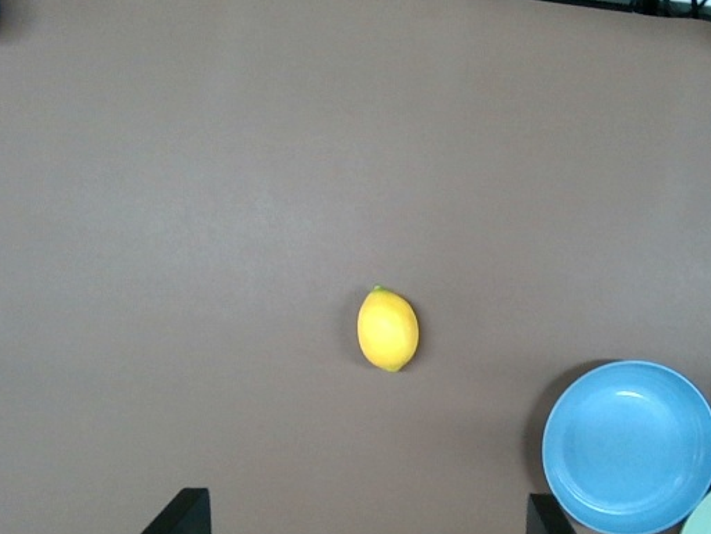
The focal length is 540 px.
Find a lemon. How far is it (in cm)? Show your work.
Location: (388, 323)
Opposite edges: (371, 362), (403, 299)
Span in the image = sqrt((403 - 371)^2 + (362 - 299)^2) = 71 px
Physical span: about 7.4 cm
Depth = focal length * physical span / span in the image = 540 * 7.4 / 71 = 56.3 cm
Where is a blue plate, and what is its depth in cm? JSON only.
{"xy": [631, 438], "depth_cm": 61.1}
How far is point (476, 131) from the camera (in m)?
0.605
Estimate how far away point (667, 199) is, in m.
0.608
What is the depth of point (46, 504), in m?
0.622
